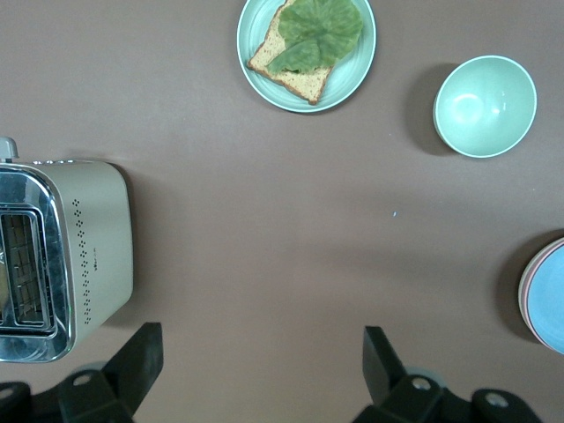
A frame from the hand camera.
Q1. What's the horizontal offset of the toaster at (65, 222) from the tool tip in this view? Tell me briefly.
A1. Maybe 9.8 inches to the left.

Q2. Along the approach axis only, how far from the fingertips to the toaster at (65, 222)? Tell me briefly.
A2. About 9.5 inches, forward only.

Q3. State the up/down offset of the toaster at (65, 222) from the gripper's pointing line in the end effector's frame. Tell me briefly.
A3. Approximately 1.3 inches up.

